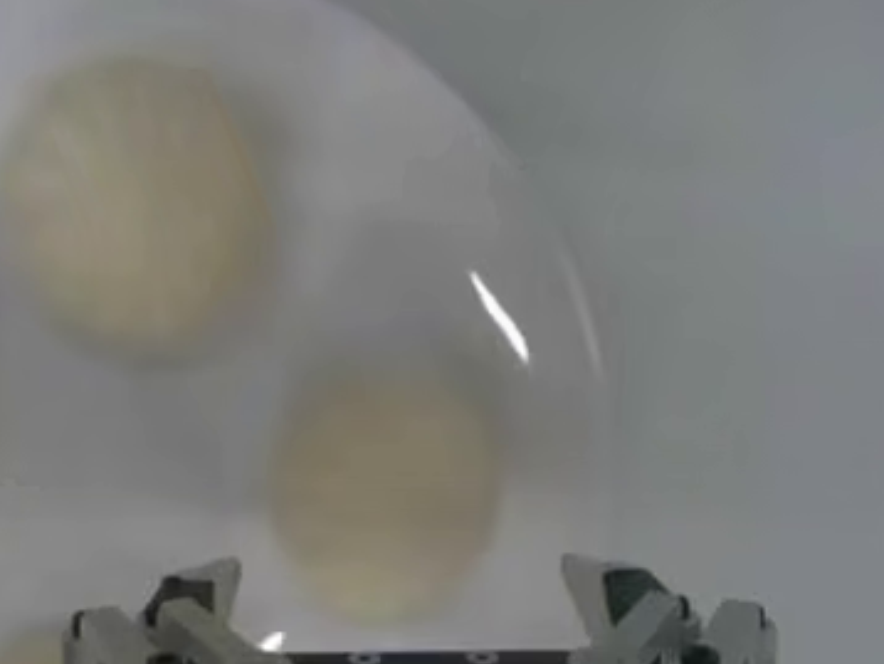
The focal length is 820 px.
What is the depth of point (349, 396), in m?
0.274
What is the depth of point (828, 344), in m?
0.336
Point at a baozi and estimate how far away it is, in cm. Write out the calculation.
Pixel: (383, 487)
Edges: (385, 369), (385, 620)
Span in the image = 620 - 369 = 251 px
Actual span ≈ 8.6 cm
Distance from the camera = focal length × actual span / span in the image = 820 × 8.6 / 251 = 28.1 cm
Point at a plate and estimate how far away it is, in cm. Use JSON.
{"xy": [534, 290], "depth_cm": 27.9}
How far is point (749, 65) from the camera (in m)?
0.321
